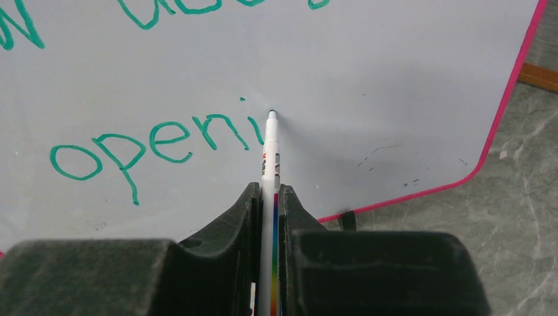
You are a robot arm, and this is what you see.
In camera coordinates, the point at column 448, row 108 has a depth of 208 millimeters.
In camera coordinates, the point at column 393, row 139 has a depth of 220 millimeters.
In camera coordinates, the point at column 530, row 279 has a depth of 288 millimeters.
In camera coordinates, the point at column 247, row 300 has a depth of 99 millimeters.
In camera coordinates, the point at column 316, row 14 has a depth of 153 millimeters.
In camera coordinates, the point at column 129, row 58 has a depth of 154 millimeters.
